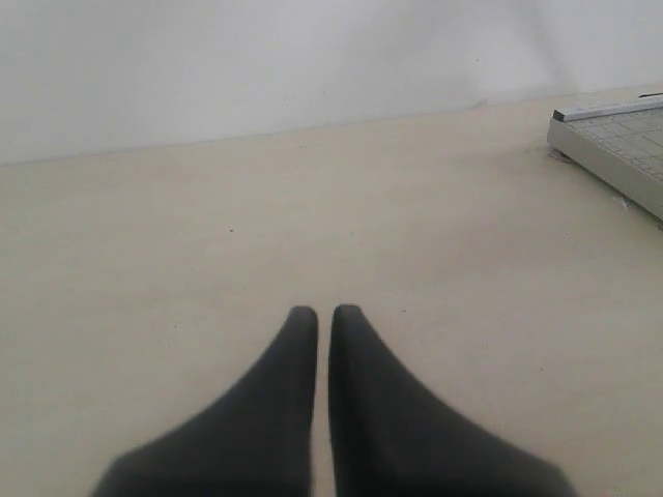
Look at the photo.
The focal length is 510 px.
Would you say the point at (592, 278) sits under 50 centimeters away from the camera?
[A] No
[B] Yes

B

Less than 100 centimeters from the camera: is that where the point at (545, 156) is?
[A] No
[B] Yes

B

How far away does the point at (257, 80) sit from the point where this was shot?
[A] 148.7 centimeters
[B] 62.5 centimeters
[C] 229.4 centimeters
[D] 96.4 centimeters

B

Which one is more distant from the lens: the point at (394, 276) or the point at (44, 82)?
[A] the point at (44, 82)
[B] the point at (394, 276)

A

